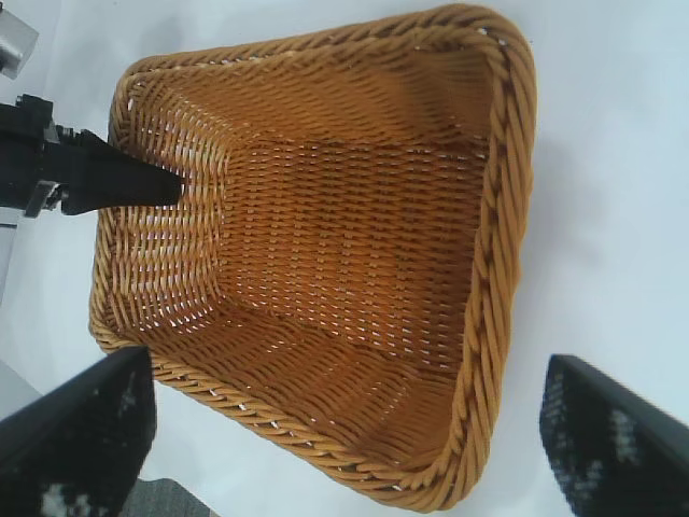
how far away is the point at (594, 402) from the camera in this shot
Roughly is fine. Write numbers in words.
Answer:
one hundred millimetres
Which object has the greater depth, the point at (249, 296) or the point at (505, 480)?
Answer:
the point at (249, 296)
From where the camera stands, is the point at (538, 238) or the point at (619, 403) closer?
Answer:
the point at (619, 403)
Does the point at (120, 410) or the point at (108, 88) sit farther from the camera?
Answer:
the point at (108, 88)
